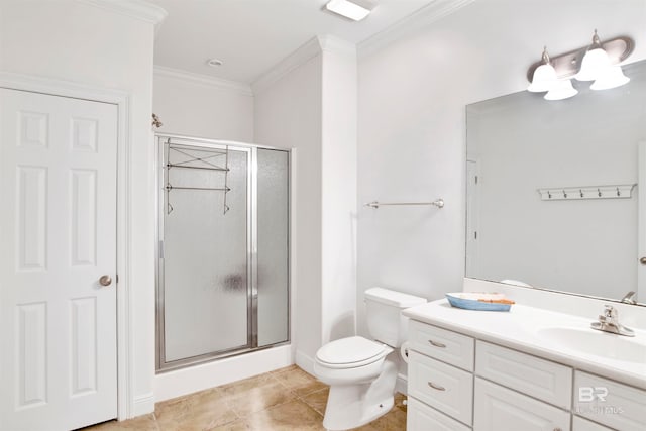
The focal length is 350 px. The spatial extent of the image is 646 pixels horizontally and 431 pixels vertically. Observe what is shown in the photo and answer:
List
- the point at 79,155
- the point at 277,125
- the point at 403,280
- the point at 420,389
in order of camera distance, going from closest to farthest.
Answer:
the point at 420,389 → the point at 79,155 → the point at 403,280 → the point at 277,125

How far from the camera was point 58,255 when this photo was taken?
80.0 inches

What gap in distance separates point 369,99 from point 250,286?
1.78 metres

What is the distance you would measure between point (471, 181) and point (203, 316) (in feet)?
6.92

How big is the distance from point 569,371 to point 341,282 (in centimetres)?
178

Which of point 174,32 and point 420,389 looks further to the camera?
point 174,32

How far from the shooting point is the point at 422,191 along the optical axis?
2.38 meters

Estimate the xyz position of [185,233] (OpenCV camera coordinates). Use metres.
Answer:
(-1.01, 0.13, 2.58)

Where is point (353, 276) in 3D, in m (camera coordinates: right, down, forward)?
(0.26, 0.50, 2.92)

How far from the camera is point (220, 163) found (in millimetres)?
2732

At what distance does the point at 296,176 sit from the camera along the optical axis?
3072 millimetres

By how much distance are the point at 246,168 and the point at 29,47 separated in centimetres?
146

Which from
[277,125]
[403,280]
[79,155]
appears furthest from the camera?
[277,125]

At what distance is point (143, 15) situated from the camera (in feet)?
7.41

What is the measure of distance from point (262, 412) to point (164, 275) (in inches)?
45.2

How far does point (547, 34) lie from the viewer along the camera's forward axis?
5.79ft

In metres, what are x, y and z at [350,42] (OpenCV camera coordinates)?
(0.22, -1.37, 2.80)

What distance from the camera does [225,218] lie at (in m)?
2.76

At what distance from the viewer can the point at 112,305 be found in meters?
2.19

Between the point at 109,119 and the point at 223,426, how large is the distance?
2008 mm

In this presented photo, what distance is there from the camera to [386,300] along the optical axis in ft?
7.70

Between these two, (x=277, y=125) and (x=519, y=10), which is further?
(x=277, y=125)

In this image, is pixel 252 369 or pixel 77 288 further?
pixel 252 369
